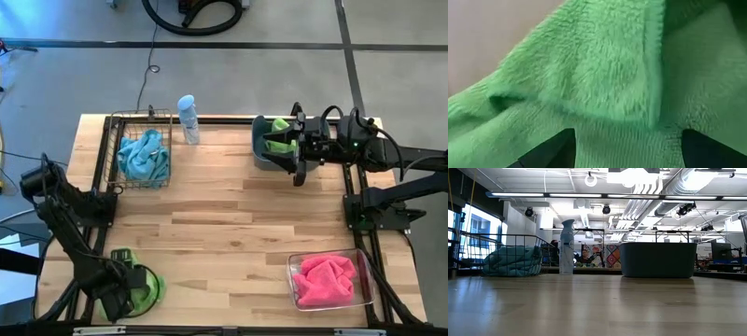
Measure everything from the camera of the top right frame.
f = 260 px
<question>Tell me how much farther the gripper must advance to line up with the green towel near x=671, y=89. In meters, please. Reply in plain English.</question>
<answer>Only counting the approach direction, the green towel near x=671, y=89 is forward of the fingertip plane by 0.021 m.</answer>
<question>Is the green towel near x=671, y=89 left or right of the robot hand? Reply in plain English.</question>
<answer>Aligning the TCP with the green towel near x=671, y=89 requires a shift to the right.</answer>
